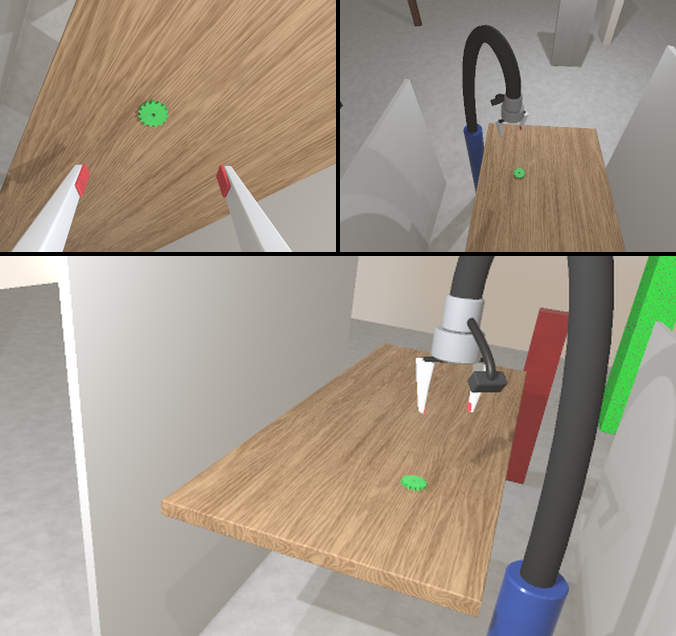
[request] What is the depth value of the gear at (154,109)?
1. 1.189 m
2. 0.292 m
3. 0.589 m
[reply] 2. 0.292 m
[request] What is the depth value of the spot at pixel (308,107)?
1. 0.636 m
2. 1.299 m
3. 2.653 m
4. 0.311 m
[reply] 4. 0.311 m
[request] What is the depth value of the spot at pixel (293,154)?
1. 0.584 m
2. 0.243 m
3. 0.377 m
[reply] 3. 0.377 m
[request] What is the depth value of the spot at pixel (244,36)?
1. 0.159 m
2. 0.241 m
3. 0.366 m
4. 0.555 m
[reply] 2. 0.241 m
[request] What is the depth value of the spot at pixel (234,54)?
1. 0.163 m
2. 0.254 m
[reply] 2. 0.254 m
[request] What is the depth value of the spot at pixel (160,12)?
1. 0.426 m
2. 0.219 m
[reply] 2. 0.219 m
